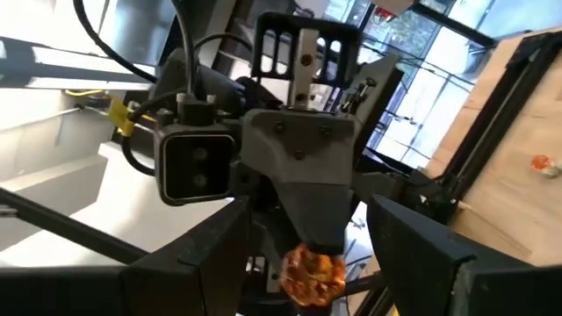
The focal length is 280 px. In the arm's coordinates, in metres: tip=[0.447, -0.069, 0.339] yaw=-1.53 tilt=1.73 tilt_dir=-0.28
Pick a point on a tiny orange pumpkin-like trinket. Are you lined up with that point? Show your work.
Tiny orange pumpkin-like trinket: at (313, 275)
Going straight down, the gripper lands at: (313, 205)
Offset right in the picture ~ -0.022 m
Offset up in the picture ~ -0.006 m
Picture right, in the arm's axes = (cos(yaw), sin(yaw)) = (cos(-1.53), sin(-1.53)) = (0.041, -0.999)
Picture up, in the arm's axes = (-sin(yaw), cos(yaw)) = (0.999, 0.041)
Move = offset right * picture right + offset up * picture up = -0.022 * (0.041, -0.999) + (-0.006) * (0.999, 0.041) = (-0.007, 0.022) m
Goal = tip + move = (0.447, -0.069) + (-0.007, 0.022) = (0.440, -0.047) m
Distance to move = sqrt((-0.007)**2 + 0.022**2) = 0.023 m
Lined up (within 0.02 m)? 0.023 >= 0.02, so no
